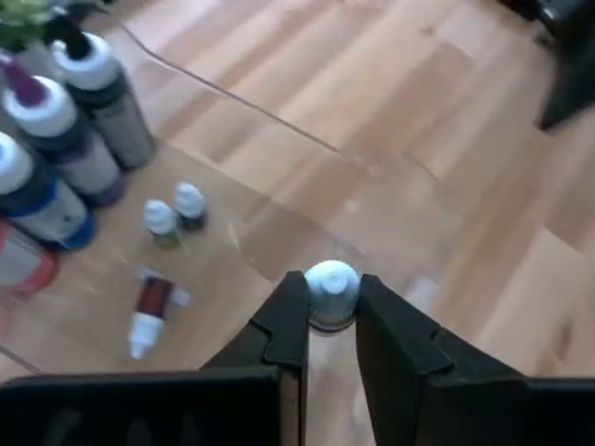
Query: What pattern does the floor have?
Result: It has a wood-plank pattern in varied light and medium brown tones.
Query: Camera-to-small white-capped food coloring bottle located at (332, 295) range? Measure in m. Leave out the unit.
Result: 0.095
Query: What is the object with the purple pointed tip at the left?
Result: A squeeze bottle
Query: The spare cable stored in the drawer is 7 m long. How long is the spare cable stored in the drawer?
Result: 7 m
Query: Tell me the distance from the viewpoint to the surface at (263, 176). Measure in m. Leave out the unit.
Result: 0.309
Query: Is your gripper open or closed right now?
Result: It is mostly closed, with a small white-topped item between the fingertips.
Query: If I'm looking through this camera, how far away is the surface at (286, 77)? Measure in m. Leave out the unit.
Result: 0.348
